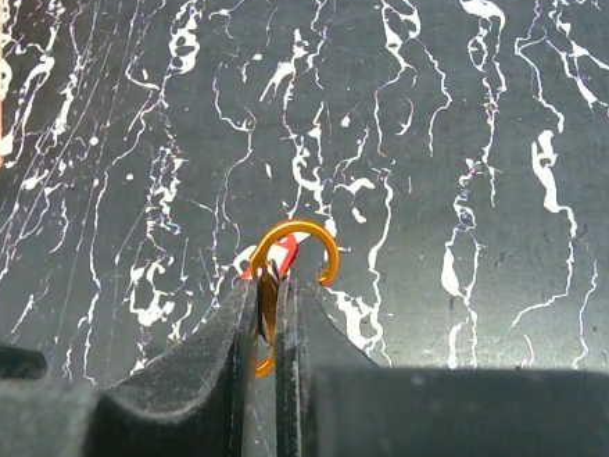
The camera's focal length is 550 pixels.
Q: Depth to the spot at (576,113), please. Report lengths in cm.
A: 32.2 cm
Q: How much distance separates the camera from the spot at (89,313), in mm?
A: 348 mm
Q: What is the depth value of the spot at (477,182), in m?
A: 0.320 m
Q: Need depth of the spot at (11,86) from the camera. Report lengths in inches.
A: 17.6 in
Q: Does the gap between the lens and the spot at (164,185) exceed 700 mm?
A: no
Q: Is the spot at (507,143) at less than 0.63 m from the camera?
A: yes
